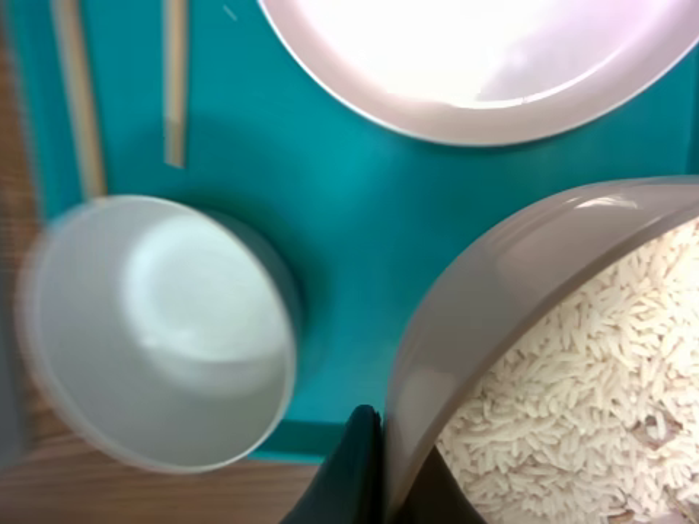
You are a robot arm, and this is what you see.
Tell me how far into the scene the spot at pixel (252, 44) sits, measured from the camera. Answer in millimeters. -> It's roughly 208 millimeters from the lens.
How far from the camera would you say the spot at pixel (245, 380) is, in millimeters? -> Its depth is about 236 millimeters.
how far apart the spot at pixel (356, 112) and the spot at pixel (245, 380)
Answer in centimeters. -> Around 13.8 centimeters.
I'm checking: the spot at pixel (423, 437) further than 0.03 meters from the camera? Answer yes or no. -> Yes.
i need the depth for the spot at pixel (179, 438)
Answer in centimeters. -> It's 22.4 centimeters away.
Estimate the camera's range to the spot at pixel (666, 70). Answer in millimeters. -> Roughly 157 millimeters.
